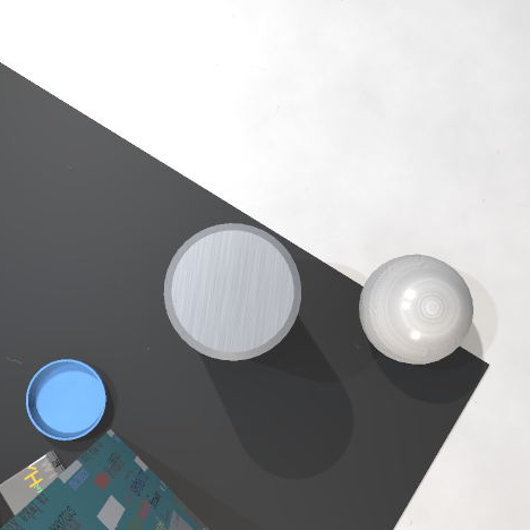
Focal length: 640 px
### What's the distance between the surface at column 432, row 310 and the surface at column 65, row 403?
0.235 m

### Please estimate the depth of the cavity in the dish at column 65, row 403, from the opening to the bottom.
0.011 m

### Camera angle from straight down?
7 degrees

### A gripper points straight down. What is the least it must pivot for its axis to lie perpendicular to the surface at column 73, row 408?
0 degrees

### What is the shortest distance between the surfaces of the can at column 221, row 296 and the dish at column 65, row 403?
0.063 m

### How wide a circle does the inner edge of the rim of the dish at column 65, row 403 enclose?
0.048 m

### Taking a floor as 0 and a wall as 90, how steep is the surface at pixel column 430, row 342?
37 degrees

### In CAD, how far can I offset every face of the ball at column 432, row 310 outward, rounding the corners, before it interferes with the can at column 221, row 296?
0.046 m

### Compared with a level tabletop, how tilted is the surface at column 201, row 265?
0 degrees

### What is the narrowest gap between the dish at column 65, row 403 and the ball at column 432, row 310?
0.166 m

